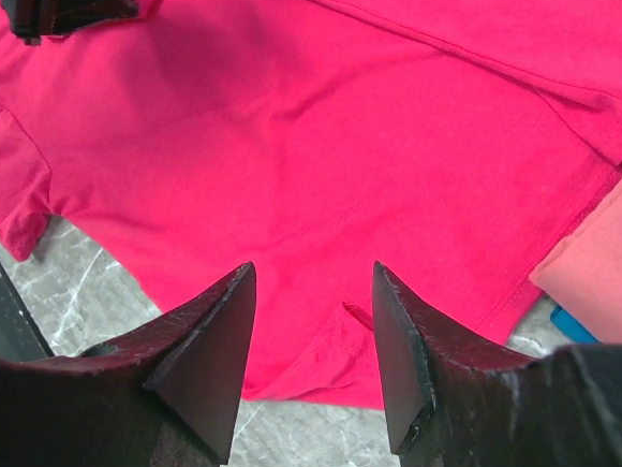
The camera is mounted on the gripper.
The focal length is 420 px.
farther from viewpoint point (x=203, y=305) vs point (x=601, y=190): Point (x=601, y=190)
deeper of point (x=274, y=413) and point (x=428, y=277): Point (x=274, y=413)
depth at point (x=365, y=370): 28.0cm
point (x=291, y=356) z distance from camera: 30.7cm
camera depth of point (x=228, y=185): 33.7cm
